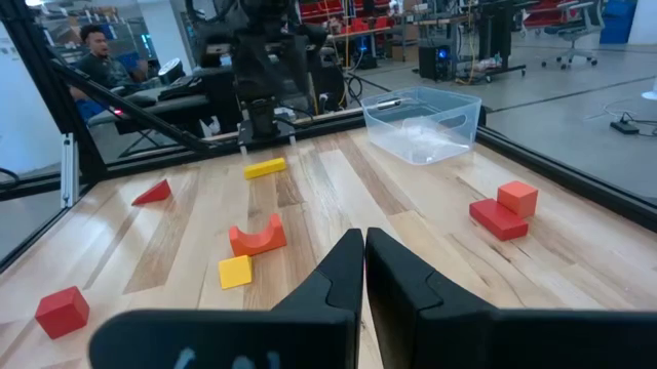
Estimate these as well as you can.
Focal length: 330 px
The red-orange arch block seen at 249,244 stays put; if you carried the red block seen at 63,311 there, would you move it right or left across the image?
(A) right
(B) left
A
Lateral alignment with the orange cube seen at 516,194: which direction should the gripper move?
(A) right
(B) left
A
Horizontal direction for moving the yellow block seen at 236,276 to the orange cube seen at 516,194? (left/right)
(A) right
(B) left
A
